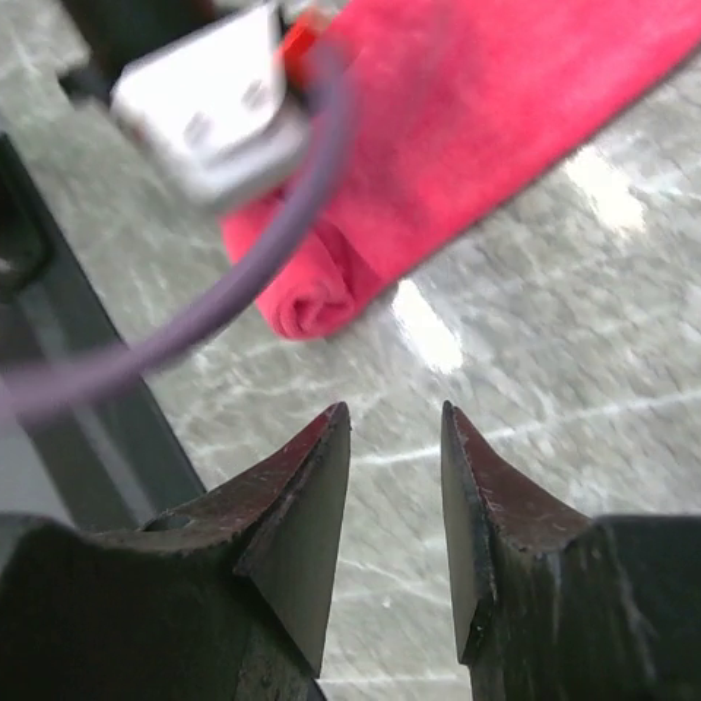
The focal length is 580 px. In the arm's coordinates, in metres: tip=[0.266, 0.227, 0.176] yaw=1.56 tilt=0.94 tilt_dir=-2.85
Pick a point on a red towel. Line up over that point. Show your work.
Red towel: pixel (481, 91)
Where the gripper would land: (526, 384)
Offset right in the picture ≈ -0.022 m
Offset up in the picture ≈ 0.154 m
Picture right, in the arm's axes = (cos(yaw), sin(yaw)) = (cos(1.56), sin(1.56)) = (0.011, 1.000)
Picture up, in the arm's axes = (-sin(yaw), cos(yaw)) = (-1.000, 0.011)
Move = offset right * picture right + offset up * picture up = -0.022 * (0.011, 1.000) + 0.154 * (-1.000, 0.011) = (-0.154, -0.020) m
New position = tip + move = (0.266, 0.227) + (-0.154, -0.020) = (0.112, 0.207) m
Length of the move = sqrt((-0.154)^2 + (-0.020)^2) = 0.155 m
Already lined up (within 0.02 m)? 0.155 >= 0.02, so no
